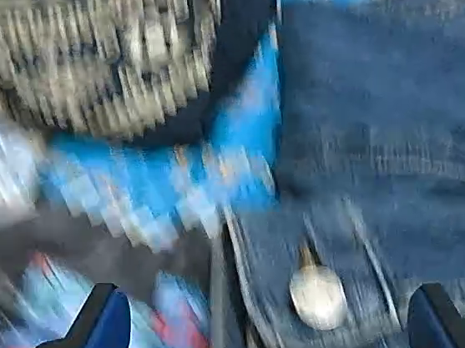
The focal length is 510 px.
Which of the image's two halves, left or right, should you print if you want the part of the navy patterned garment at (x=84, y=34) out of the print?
right
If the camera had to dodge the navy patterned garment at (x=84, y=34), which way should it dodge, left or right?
right
